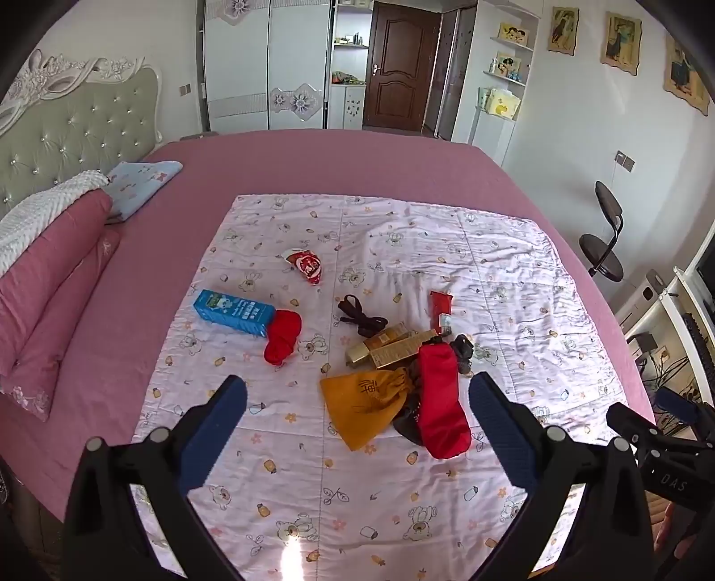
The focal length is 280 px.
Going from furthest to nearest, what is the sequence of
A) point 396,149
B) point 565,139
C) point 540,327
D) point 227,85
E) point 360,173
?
point 227,85, point 565,139, point 396,149, point 360,173, point 540,327

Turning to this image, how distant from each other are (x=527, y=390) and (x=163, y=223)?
1111 mm

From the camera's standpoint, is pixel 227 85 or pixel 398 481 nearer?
pixel 398 481

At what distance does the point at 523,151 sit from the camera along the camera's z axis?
2090mm

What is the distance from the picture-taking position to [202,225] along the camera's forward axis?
709 mm

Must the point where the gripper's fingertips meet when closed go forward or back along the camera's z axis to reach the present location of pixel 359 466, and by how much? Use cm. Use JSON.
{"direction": "forward", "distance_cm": 22.3}

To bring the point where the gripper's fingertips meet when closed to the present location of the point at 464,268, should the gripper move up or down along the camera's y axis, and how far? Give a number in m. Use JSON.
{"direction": "up", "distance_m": 0.116}

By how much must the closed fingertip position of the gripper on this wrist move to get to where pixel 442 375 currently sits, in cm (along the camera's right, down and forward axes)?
(12.9, 8.0, 26.6)

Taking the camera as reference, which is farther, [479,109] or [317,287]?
[479,109]

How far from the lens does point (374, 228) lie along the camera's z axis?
71.7 centimetres

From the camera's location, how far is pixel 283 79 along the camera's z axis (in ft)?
5.819

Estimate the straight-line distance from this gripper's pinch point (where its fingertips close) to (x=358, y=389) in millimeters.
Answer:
307

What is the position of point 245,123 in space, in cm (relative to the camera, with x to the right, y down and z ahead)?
(-105.4, -165.5, 201.8)

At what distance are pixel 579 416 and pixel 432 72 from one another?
4.265m

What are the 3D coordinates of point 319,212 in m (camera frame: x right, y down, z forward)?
(-0.109, -0.249, 0.747)

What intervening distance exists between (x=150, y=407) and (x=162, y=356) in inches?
4.40

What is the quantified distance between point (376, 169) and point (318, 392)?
2.962 feet

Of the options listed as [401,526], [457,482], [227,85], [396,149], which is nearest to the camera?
[401,526]

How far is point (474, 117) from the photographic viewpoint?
2.337 meters

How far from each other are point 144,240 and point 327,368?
0.730m

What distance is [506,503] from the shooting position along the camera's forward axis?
0.994 ft

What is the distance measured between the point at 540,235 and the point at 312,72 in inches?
89.57

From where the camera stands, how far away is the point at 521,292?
0.607 meters

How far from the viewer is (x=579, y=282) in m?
0.686

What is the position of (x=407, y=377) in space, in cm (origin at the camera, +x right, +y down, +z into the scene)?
(7.8, 12.1, 41.6)

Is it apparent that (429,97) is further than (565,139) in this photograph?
Yes

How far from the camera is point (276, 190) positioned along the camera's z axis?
2.762 feet
